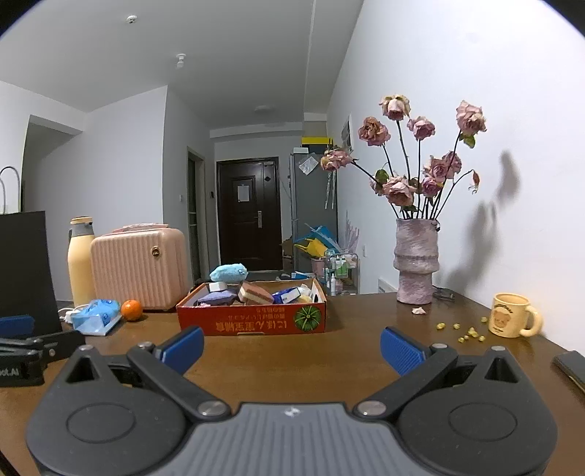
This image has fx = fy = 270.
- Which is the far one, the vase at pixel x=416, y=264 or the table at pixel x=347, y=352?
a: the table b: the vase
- b
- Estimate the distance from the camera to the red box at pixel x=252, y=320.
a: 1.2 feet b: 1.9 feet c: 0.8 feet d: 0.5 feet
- b
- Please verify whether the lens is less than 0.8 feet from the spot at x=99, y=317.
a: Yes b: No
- b
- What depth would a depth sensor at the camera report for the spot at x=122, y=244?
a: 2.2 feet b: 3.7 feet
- a
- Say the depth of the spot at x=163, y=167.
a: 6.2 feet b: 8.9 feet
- b
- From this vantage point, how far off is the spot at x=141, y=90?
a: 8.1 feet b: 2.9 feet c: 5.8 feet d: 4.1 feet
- a
